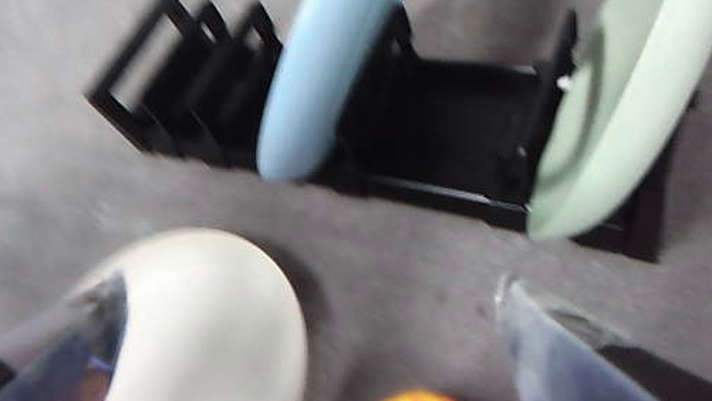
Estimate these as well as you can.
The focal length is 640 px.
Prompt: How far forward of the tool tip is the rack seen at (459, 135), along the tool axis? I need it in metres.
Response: 0.298 m

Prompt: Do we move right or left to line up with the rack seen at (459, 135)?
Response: Right

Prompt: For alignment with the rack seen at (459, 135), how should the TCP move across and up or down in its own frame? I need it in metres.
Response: Right 0.099 m, then down 0.063 m

